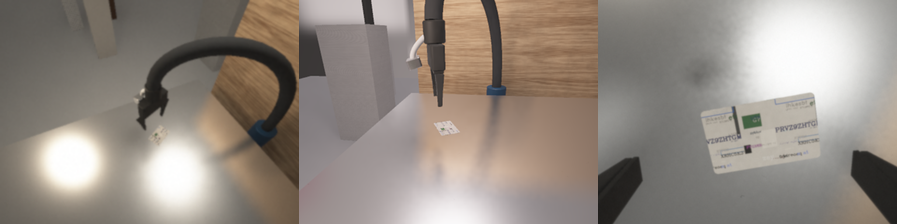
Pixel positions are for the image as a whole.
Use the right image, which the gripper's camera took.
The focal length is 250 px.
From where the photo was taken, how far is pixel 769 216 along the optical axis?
217 millimetres

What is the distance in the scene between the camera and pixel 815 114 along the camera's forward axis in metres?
0.19

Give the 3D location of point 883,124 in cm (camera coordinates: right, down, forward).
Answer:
(10.3, 0.9, 19.5)

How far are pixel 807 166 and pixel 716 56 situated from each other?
11.3cm

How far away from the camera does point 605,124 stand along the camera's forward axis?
186mm

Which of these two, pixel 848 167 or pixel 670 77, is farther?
pixel 848 167

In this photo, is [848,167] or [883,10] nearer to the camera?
[883,10]

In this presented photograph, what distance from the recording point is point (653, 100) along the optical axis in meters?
0.18

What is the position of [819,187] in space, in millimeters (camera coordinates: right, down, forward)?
(59, 62, 210)

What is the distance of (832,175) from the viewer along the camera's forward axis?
0.21 m

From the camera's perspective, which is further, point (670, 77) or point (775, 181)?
point (775, 181)

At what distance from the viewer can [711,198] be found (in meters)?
0.21

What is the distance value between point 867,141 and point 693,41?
0.15 meters

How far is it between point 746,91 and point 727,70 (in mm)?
21

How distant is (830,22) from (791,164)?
0.11m

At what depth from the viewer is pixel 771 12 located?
0.17 m

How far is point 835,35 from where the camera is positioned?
0.569 ft

